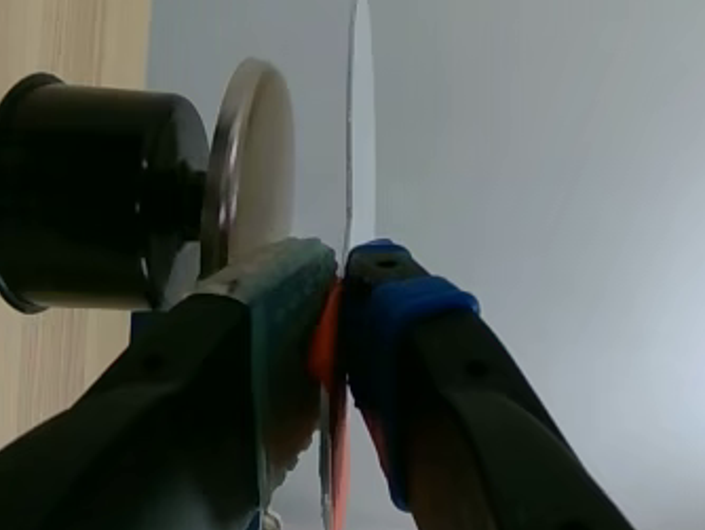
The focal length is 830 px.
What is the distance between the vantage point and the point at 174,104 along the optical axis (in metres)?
0.13

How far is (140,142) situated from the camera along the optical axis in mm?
125

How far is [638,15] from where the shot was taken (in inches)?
39.65

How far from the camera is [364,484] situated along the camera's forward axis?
7.898ft

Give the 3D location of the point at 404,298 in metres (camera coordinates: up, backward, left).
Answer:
(-0.004, -0.101, -0.006)

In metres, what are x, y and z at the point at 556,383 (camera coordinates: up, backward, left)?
(-0.256, -1.765, -0.442)

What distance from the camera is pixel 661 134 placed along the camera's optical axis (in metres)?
1.16

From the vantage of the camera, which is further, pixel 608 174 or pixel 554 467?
pixel 608 174

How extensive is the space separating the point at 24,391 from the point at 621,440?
1.82 m

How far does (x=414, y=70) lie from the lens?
110.7cm

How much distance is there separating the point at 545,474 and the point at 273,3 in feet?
3.37

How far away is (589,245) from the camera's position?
1.38 metres

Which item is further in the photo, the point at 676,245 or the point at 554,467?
the point at 676,245

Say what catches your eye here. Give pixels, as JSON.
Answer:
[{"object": "white disc", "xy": [359, 110]}]

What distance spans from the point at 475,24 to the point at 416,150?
24.6cm

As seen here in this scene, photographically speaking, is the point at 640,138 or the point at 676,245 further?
the point at 676,245

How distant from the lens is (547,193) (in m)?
1.28

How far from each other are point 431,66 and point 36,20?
0.77 meters
